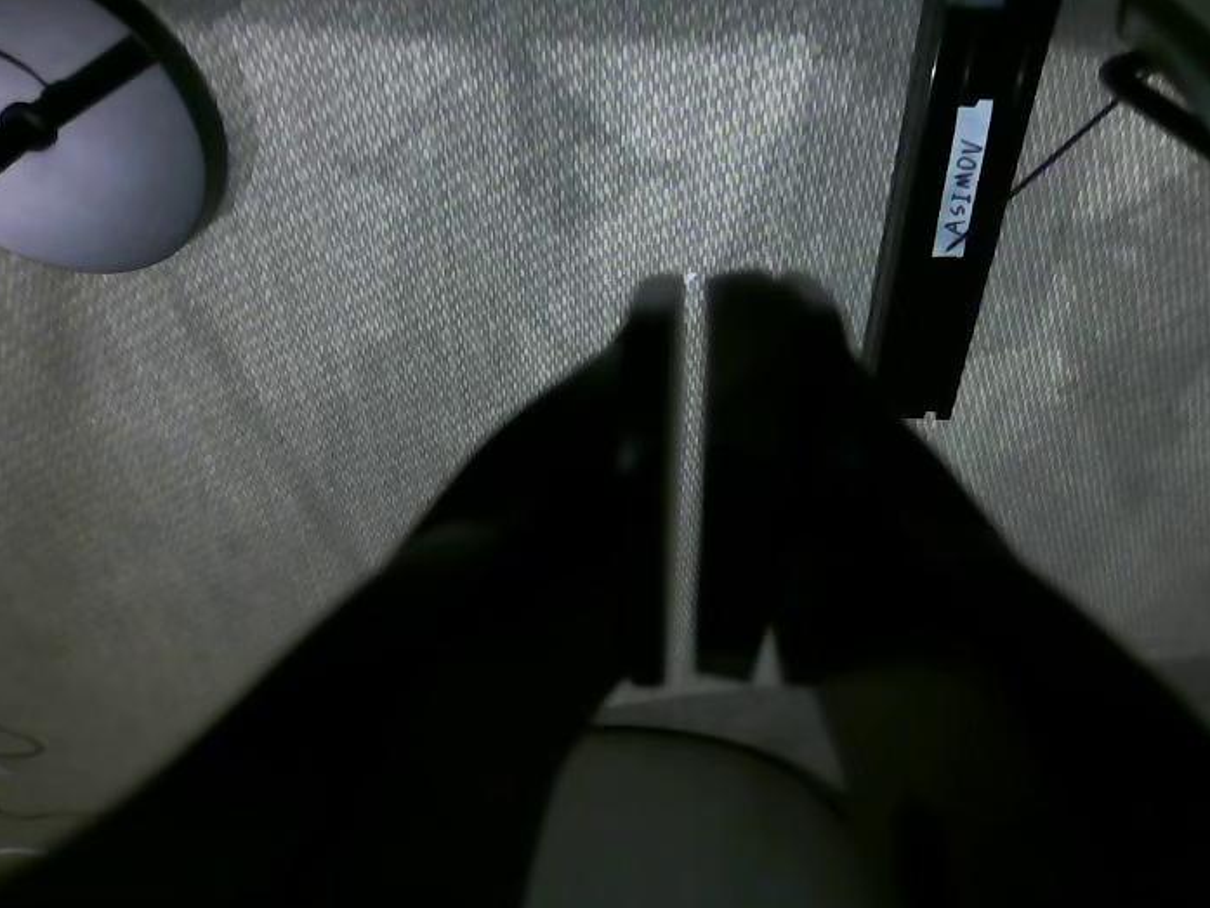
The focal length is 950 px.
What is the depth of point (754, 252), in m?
0.604
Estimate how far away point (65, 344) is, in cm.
69.2
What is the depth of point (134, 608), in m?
0.898
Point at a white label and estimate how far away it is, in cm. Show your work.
Location: (969, 172)
Endpoints: (948, 258), (977, 99)
Span in pixels = sqrt((977 - 948)^2 + (258 - 99)^2) = 162 px
Real span: about 9.9 cm
Distance from the camera = focal length * real span / span in pixels = 950 * 9.9 / 162 = 58.1 cm
